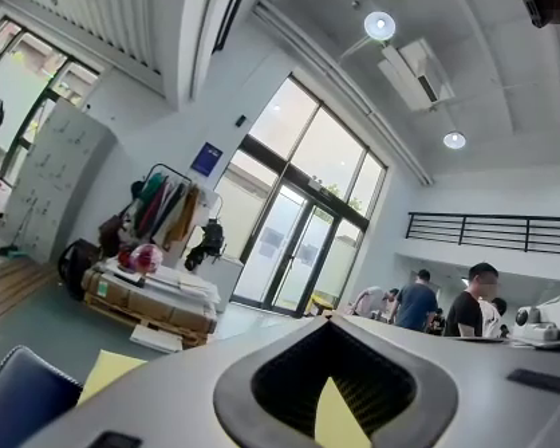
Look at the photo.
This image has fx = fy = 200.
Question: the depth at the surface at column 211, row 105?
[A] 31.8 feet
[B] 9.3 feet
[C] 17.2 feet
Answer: [B]

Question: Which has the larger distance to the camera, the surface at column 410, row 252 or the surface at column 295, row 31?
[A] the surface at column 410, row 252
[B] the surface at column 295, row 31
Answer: [A]

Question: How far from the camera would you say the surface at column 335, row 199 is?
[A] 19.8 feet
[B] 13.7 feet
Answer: [B]

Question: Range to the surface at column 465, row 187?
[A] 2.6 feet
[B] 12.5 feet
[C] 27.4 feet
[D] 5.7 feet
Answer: [B]

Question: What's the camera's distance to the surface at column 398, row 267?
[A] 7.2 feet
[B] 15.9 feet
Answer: [B]

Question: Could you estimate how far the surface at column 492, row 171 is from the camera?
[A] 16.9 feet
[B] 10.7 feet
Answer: [B]

